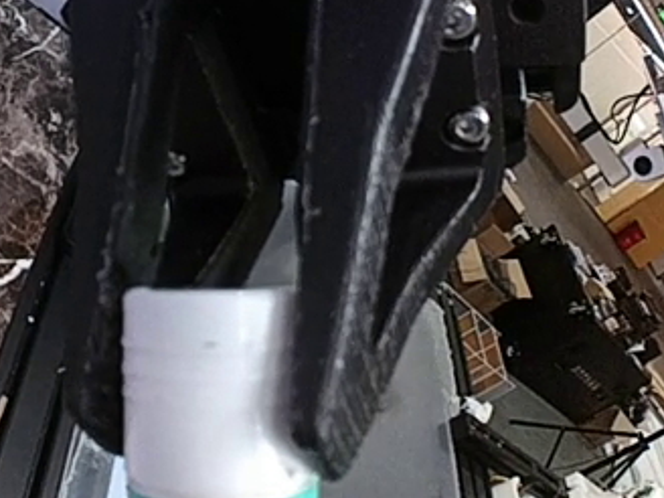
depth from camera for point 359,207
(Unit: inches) 2.9 in
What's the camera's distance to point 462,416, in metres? 0.762 m
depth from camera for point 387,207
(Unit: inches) 3.1 in
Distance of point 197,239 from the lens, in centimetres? 12.4 cm
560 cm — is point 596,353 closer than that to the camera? Yes
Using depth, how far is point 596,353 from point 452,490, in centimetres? 305.9 cm
